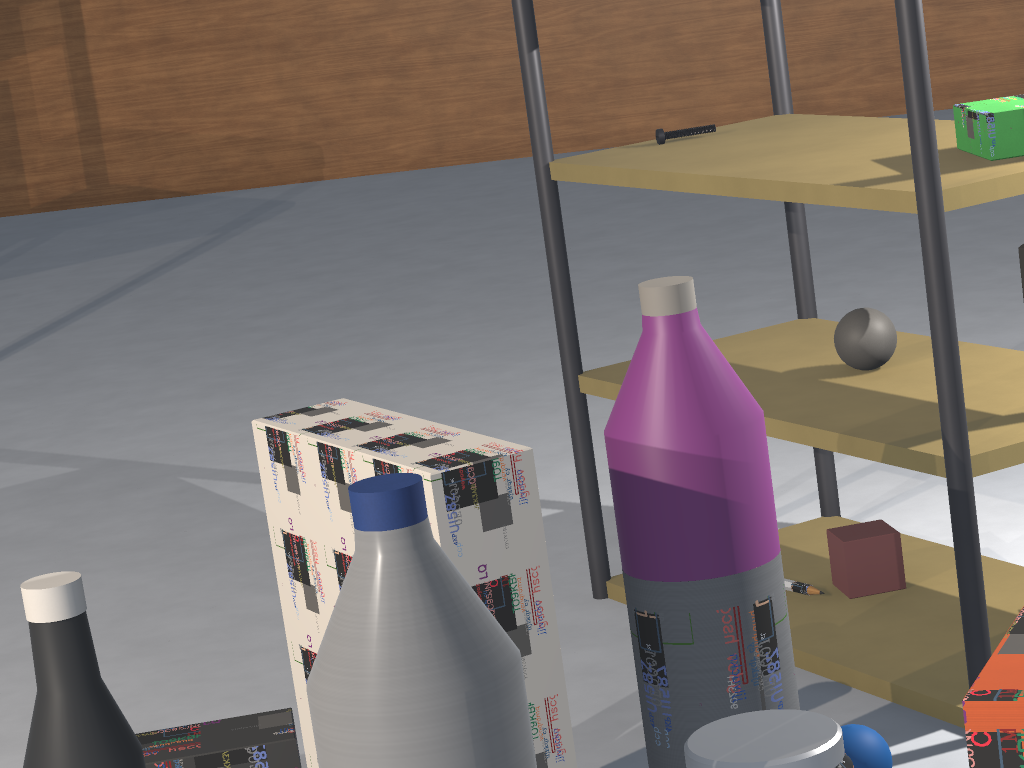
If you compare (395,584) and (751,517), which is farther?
(751,517)

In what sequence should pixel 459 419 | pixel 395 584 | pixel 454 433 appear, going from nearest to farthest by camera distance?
pixel 395 584 < pixel 454 433 < pixel 459 419

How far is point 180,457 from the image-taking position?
266.6 cm

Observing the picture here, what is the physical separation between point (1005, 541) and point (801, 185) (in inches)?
18.18

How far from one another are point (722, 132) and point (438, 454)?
0.788m

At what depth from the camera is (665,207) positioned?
154.75 inches

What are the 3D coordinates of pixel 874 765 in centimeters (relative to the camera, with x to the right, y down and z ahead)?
(20.2, 21.3, 148.0)

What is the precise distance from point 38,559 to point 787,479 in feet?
2.161

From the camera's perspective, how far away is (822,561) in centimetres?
193.6

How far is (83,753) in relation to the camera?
129.7cm

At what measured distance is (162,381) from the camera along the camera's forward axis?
309.7 centimetres

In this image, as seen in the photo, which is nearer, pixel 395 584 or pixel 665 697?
pixel 395 584

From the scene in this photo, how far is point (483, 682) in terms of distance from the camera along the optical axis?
1.042 meters

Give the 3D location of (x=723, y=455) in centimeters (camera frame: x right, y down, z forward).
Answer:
(11.3, 3.8, 141.2)

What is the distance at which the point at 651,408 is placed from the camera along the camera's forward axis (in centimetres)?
141.6

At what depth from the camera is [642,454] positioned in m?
1.416

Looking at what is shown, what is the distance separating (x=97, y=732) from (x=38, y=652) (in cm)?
4.9
